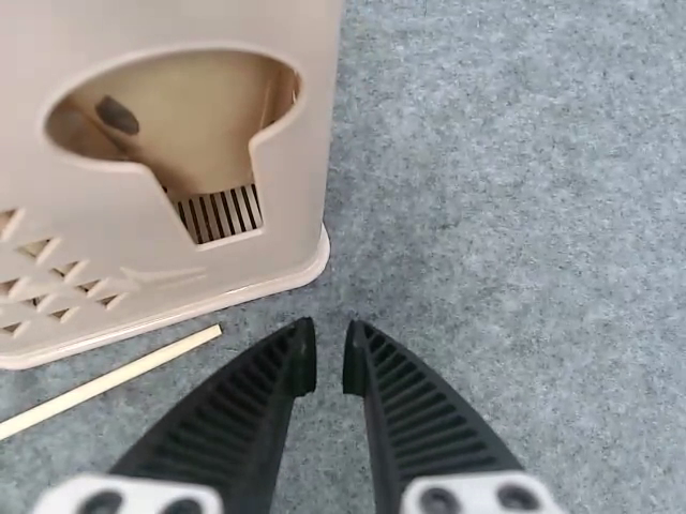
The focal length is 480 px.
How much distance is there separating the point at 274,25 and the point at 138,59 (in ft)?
0.079

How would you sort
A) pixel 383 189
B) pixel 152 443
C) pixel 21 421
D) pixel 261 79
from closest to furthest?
pixel 152 443 → pixel 261 79 → pixel 21 421 → pixel 383 189

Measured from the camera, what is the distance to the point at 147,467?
8.1 cm

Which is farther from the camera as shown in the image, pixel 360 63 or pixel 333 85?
pixel 360 63

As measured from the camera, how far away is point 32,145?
0.299 ft

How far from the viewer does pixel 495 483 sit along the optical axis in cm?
8.0

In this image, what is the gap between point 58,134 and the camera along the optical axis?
0.314 ft

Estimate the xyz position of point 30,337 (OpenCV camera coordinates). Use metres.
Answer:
(-0.114, 0.028, 0.172)

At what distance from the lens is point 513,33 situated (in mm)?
277

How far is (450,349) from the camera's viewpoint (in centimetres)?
20.3

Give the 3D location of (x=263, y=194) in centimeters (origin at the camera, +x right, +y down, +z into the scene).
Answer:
(-2.5, -1.8, 13.7)

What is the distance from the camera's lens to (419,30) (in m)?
0.274

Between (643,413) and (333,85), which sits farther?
(643,413)

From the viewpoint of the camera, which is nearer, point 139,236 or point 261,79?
point 261,79

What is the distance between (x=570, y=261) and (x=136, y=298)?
0.184 m

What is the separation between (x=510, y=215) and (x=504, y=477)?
0.554ft

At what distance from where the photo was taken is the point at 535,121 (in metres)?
0.253

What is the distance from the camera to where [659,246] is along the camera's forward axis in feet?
0.747

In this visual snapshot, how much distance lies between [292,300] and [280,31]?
5.27 inches

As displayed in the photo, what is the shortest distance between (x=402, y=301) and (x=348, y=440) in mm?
61

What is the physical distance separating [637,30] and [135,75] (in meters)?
0.299

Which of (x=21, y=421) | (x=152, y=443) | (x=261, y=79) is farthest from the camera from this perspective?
(x=21, y=421)

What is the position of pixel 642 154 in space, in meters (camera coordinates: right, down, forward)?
(0.149, -0.053, 0.248)
